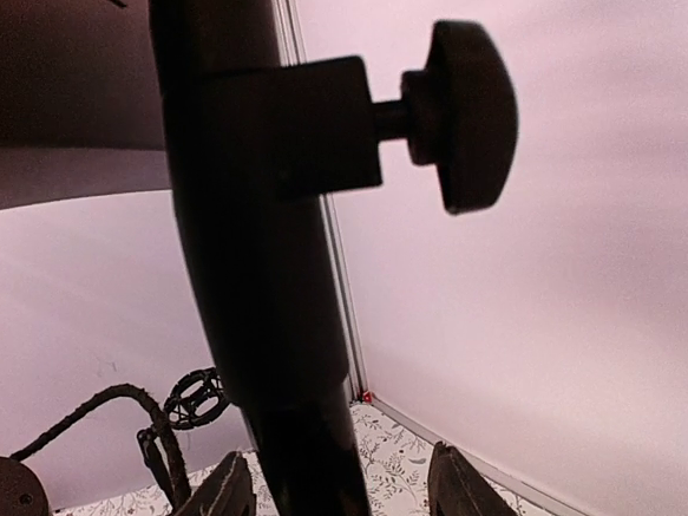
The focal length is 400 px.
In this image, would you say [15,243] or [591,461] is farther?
[15,243]

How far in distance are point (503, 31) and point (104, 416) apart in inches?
31.68

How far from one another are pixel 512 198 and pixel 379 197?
0.249 metres

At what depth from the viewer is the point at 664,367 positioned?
274 mm

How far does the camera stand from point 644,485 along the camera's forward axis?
292 mm

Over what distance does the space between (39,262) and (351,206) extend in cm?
53.8

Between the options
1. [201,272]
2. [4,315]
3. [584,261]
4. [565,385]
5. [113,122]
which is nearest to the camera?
[201,272]

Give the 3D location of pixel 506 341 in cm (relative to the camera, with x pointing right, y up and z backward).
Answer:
(19.5, -10.0, -44.8)

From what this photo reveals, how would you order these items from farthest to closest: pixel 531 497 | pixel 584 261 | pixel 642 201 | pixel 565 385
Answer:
1. pixel 531 497
2. pixel 565 385
3. pixel 584 261
4. pixel 642 201

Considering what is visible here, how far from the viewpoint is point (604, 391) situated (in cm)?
33.5

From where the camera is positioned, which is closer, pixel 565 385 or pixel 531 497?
pixel 565 385

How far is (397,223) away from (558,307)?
10.89 inches

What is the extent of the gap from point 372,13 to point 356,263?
0.419 metres

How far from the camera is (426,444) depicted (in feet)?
1.887

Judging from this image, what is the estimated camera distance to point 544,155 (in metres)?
0.351

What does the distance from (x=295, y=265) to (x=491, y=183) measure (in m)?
0.027

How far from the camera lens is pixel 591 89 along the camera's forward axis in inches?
11.24

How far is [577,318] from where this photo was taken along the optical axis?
1.165 ft

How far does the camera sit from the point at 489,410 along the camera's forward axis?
495 mm

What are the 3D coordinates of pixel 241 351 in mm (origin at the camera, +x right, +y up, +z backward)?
(-14, -13, -53)

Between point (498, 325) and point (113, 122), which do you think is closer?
point (113, 122)

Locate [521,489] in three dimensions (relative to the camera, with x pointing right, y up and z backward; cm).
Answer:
(23.3, -30.1, -43.2)

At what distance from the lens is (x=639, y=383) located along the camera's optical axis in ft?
0.981
